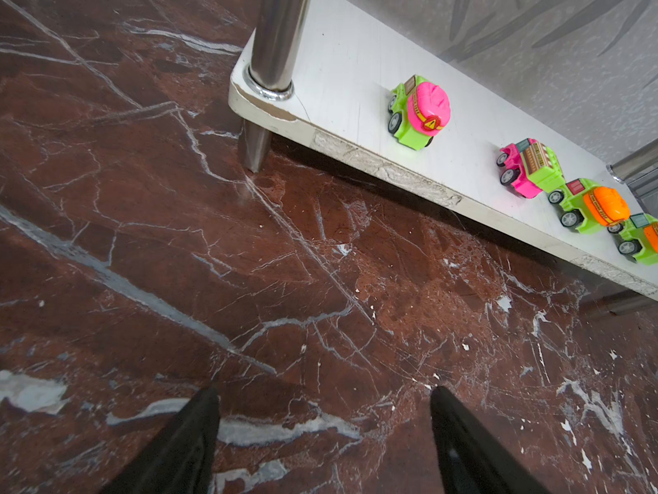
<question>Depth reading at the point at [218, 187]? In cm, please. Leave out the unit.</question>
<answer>19.9</answer>
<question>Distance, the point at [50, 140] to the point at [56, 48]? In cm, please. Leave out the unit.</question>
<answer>8.1</answer>
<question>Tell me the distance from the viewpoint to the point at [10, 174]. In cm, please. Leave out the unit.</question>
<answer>15.1</answer>
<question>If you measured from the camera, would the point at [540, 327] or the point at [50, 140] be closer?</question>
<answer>point at [50, 140]</answer>
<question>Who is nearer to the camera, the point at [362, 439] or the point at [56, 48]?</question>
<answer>point at [362, 439]</answer>
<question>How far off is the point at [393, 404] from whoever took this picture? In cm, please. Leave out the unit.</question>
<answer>18.0</answer>
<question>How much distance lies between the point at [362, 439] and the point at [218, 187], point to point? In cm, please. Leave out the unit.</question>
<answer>18.0</answer>
